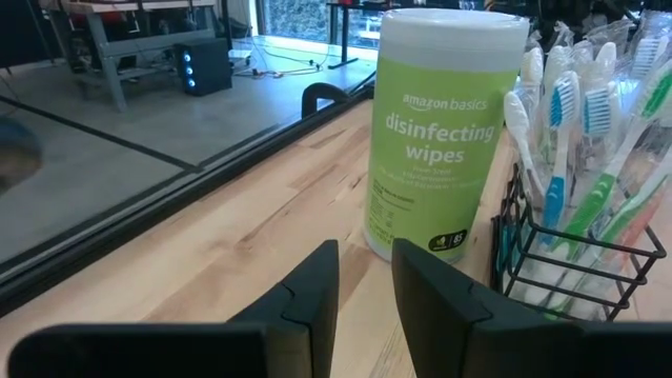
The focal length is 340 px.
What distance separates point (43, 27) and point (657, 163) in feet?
16.697

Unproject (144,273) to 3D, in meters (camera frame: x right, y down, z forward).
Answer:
(-0.176, 0.077, 0.310)

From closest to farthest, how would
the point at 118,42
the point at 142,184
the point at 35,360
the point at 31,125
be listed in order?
the point at 35,360 → the point at 142,184 → the point at 31,125 → the point at 118,42

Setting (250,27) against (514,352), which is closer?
(514,352)

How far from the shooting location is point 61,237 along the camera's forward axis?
1.638 meters

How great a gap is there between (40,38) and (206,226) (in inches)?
189.03

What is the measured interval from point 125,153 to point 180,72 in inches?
59.04

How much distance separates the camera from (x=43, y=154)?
237.4cm

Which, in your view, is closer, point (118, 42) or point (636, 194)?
point (636, 194)

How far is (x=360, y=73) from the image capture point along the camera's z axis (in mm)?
4131

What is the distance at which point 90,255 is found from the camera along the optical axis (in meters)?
0.317

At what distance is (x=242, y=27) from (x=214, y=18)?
1.130 meters

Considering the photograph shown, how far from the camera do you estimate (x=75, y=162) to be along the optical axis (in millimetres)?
2281

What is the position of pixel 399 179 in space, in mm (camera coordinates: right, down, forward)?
(52, -8, 279)

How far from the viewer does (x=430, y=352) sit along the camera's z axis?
2.94 inches

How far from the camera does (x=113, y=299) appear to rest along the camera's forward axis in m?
0.284

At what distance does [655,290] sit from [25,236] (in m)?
2.237

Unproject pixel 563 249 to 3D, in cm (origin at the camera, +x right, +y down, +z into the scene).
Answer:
(14.9, 3.9, 22.1)

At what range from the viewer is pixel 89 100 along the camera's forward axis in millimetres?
3382

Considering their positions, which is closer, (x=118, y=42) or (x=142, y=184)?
(x=142, y=184)

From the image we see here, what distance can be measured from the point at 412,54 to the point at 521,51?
0.243ft

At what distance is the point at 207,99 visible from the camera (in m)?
3.469

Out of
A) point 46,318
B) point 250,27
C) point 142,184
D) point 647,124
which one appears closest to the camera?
point 647,124
